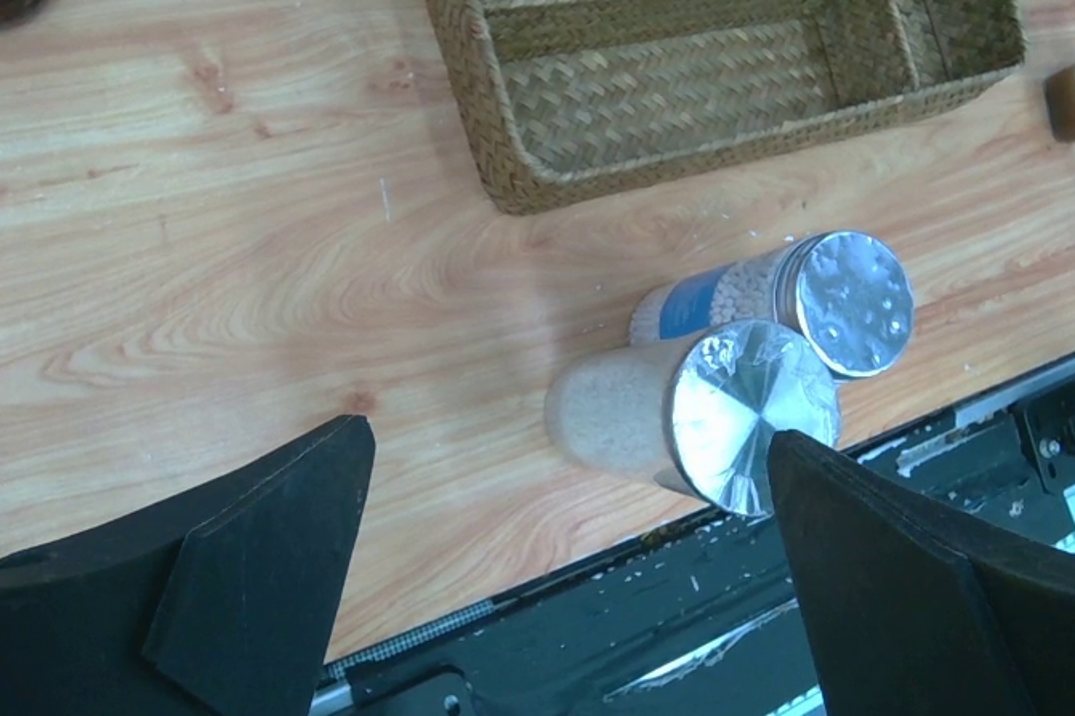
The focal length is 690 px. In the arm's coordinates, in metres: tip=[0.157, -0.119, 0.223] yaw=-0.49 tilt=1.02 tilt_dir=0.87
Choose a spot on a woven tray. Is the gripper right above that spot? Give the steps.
Woven tray: pixel (649, 71)
Where the gripper would land: (433, 430)
Gap right in the picture: about 0.116 m
Gap up in the picture: about 0.212 m
Picture right, in the arm's axes = (cos(yaw), sin(yaw)) = (cos(-0.49), sin(-0.49)) = (0.882, -0.471)
Picture up, in the arm's axes = (-sin(yaw), cos(yaw)) = (0.471, 0.882)
Move = gap right * picture right + gap up * picture up = 0.116 * (0.882, -0.471) + 0.212 * (0.471, 0.882) = (0.202, 0.132) m
Goal = tip + move = (0.157, -0.119) + (0.202, 0.132) = (0.359, 0.013) m
Length of the move = sqrt(0.202^2 + 0.132^2) = 0.241 m
Lined up (within 0.02 m)? 0.241 >= 0.02, so no
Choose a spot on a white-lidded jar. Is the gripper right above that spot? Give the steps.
White-lidded jar: pixel (829, 285)
Where the gripper would land: (433, 430)
Gap right in the picture: about 0.124 m
Gap up in the picture: about 0.056 m
Picture right, in the arm's axes = (cos(yaw), sin(yaw)) = (cos(-0.49), sin(-0.49)) = (0.882, -0.471)
Picture up, in the arm's axes = (-sin(yaw), cos(yaw)) = (0.471, 0.882)
Move = gap right * picture right + gap up * picture up = 0.124 * (0.882, -0.471) + 0.056 * (0.471, 0.882) = (0.136, -0.009) m
Goal = tip + move = (0.157, -0.119) + (0.136, -0.009) = (0.293, -0.128) m
Length of the move = sqrt(0.136^2 + (-0.009)^2) = 0.136 m
Lined up (within 0.02 m)? 0.136 >= 0.02, so no
